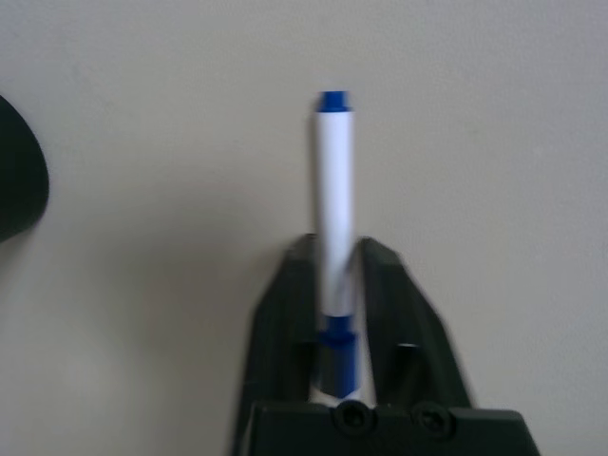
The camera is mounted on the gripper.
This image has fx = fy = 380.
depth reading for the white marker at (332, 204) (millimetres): 123
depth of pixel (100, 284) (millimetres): 156
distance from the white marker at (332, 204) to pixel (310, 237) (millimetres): 14
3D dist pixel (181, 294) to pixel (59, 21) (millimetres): 103
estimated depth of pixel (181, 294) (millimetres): 151
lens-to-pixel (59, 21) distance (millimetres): 120
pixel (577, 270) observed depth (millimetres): 121
